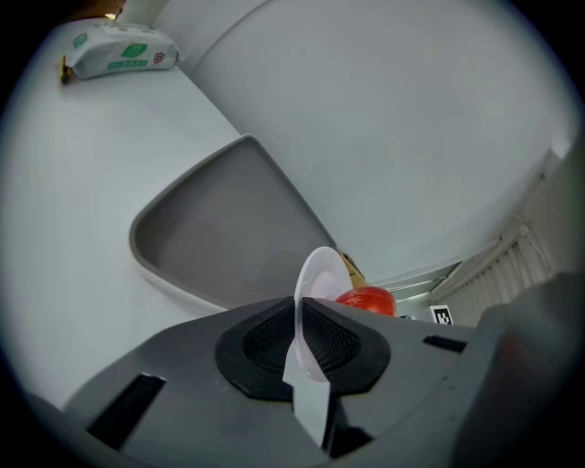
(1) Is the grey tray located at column 218, row 239 more than 61 millimetres from where the picture was taken?
Solution: Yes.
(2) From this vantage point, how far off is point column 355, row 144, in millimeters?
Solution: 349 millimetres.
(3) camera to point column 293, row 106 distance pls
Measure in millimeters.
Solution: 281 millimetres.
(4) Find the distance between point column 310, row 135 and the camera. Measure in millimeters.
Solution: 342 millimetres.
